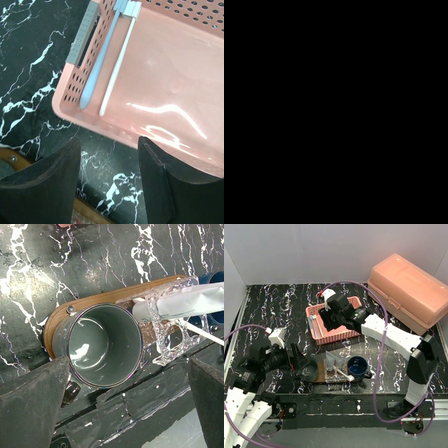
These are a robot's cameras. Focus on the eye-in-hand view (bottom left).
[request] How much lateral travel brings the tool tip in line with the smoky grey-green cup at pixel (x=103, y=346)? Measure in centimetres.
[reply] 3.8 centimetres to the left
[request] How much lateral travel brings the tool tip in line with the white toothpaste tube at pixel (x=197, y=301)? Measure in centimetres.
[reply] 7.1 centimetres to the right
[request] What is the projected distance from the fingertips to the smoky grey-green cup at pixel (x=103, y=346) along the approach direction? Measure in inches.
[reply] Roughly 3.8 inches
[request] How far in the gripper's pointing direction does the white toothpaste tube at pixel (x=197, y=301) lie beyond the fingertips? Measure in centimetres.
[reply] Roughly 8.0 centimetres
